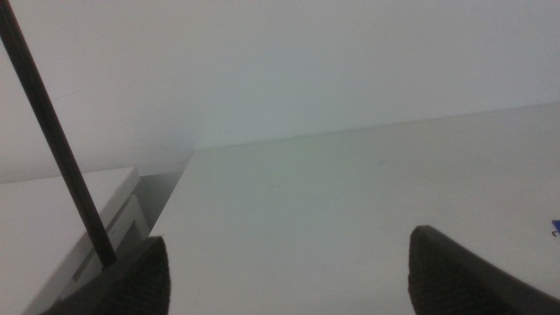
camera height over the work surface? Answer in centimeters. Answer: It's 24.3 centimeters up.
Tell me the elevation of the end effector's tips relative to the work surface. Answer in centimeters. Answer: The tips are 16.7 centimeters up.
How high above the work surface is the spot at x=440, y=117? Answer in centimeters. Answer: Its height is 0.0 centimeters.
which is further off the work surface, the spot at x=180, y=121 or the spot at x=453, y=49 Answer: The spot at x=453, y=49 is higher.
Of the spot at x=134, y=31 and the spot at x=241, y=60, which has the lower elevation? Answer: It's the spot at x=241, y=60.
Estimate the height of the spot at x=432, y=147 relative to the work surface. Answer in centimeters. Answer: It's 0.0 centimeters up.
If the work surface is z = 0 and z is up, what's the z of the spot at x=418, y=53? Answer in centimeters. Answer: It's 10.5 centimeters up.
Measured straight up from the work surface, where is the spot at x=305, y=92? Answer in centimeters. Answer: Its height is 7.3 centimeters.
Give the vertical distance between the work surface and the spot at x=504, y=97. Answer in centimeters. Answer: It's 1.9 centimeters up.
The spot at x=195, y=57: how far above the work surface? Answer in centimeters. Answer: It's 15.1 centimeters up.
